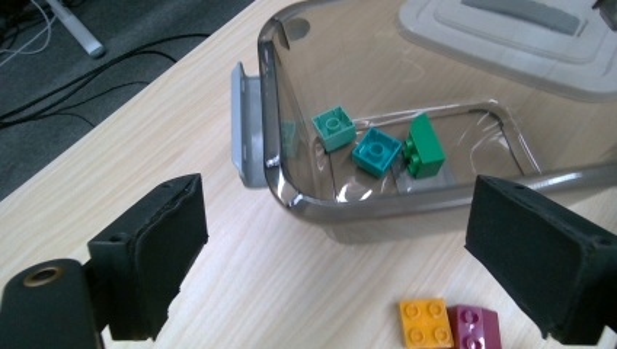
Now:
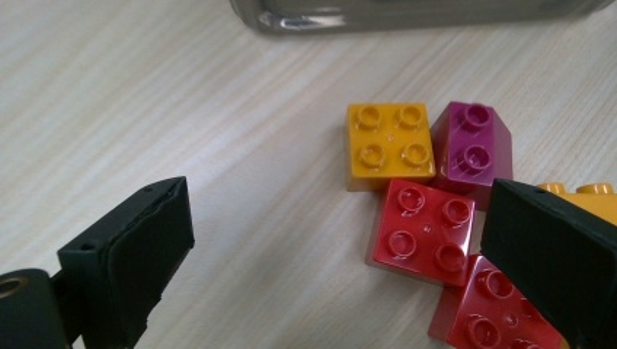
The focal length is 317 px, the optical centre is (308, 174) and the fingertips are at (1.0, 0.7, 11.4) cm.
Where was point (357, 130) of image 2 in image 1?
[406, 318]
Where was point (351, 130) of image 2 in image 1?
[403, 318]
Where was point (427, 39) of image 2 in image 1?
[440, 237]
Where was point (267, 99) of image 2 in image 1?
[348, 286]
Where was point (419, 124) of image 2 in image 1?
[441, 315]
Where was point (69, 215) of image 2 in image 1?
out of view
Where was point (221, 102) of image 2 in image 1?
[321, 290]
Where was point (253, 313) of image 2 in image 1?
out of view
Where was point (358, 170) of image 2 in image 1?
[410, 344]
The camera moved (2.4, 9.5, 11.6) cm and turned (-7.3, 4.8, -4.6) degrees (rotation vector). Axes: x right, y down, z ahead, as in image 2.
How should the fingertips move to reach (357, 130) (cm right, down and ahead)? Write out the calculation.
In image 1: (406, 318)
Lens distortion: small
With the camera's turn undone = (406, 318) rotated by (7.3, -4.8, 4.6) degrees = (364, 275)
Disparity in y = 275 - 130 = 145 px
Pixels from centre = 275 - 174 = 101 px
Depth = (focal length * move down - pixels from centre * move ahead) / disparity = (317 * 9.5 - 101 * 11.6) / 145 = (3011.5 - 1171.6) / 145 = 1839.9 / 145 = 12.7 cm
Right of the camera = (x - centre x) * depth / focal length = (357 - 308) * 12.7 / 317 = 2.0 cm
Down from the camera = (y - centre y) * depth / focal length = (130 - 174) * 12.7 / 317 = -1.8 cm
From the fingertips = (right, down, depth) - fingertips = (2.0, -1.8, 12.7) - (1.0, 0.7, 11.4) = (1.0, -2.5, 1.3) cm
Between the fingers? no
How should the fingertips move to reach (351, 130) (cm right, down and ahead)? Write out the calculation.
In image 1: (403, 318)
Lens distortion: small
With the camera's turn undone = (403, 318) rotated by (7.3, -4.8, 4.6) degrees = (361, 275)
Disparity in y = 275 - 130 = 145 px
Pixels from centre = 275 - 174 = 101 px
Depth = (focal length * move down - pixels from centre * move ahead) / disparity = (317 * 9.5 - 101 * 11.6) / 145 = (3011.5 - 1171.6) / 145 = 1839.9 / 145 = 12.7 cm
Right of the camera = (x - centre x) * depth / focal length = (351 - 308) * 12.7 / 317 = 1.7 cm
Down from the camera = (y - centre y) * depth / focal length = (130 - 174) * 12.7 / 317 = -1.8 cm
From the fingertips = (right, down, depth) - fingertips = (1.7, -1.8, 12.7) - (1.0, 0.7, 11.4) = (0.7, -2.5, 1.3) cm
Between the fingers? no
